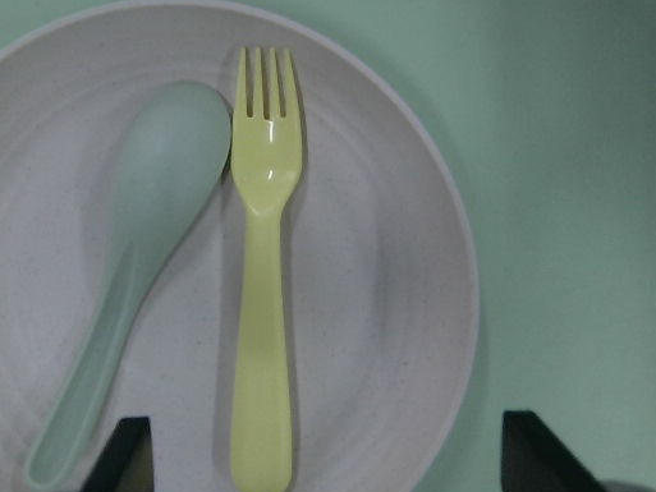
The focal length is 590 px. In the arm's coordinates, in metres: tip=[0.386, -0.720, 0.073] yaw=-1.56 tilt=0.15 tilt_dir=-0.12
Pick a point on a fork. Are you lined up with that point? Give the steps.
Fork: at (266, 137)
Going straight down, the gripper lands at: (309, 377)
Gap right in the picture ~ -0.013 m
Gap up in the picture ~ 0.088 m
Picture right, in the arm's axes = (cos(yaw), sin(yaw)) = (cos(-1.56), sin(-1.56)) = (0.011, -1.000)
Picture up, in the arm's axes = (-sin(yaw), cos(yaw)) = (1.000, 0.011)
Move = gap right * picture right + gap up * picture up = -0.013 * (0.011, -1.000) + 0.088 * (1.000, 0.011) = (0.088, 0.014) m
New position = tip + move = (0.386, -0.720) + (0.088, 0.014) = (0.474, -0.706) m
Distance to move = sqrt(0.088**2 + 0.014**2) = 0.089 m
Lined up (within 0.02 m)? 0.089 >= 0.02, so no
